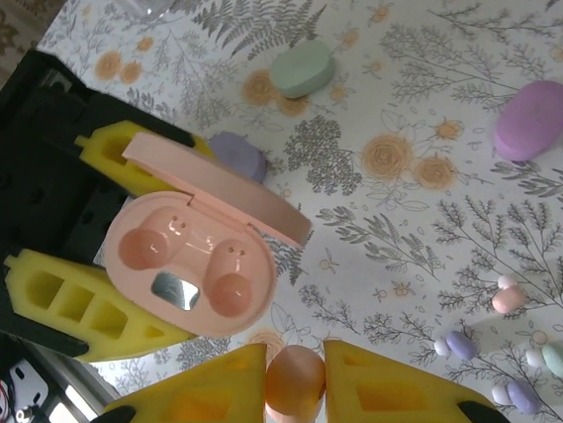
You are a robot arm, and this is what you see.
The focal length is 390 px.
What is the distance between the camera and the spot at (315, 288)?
It's roughly 32.0 cm from the lens.

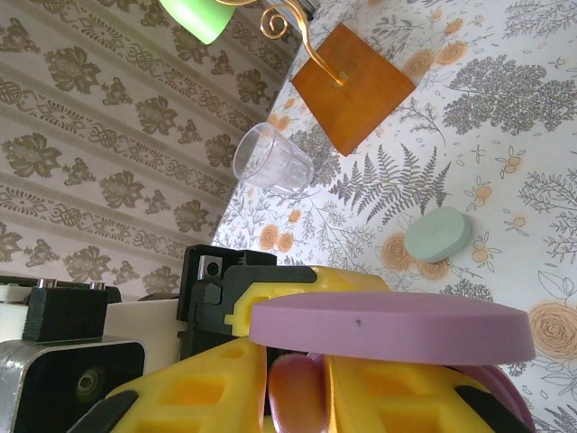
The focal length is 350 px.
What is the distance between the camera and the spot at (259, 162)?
It's roughly 50.8 cm from the lens.

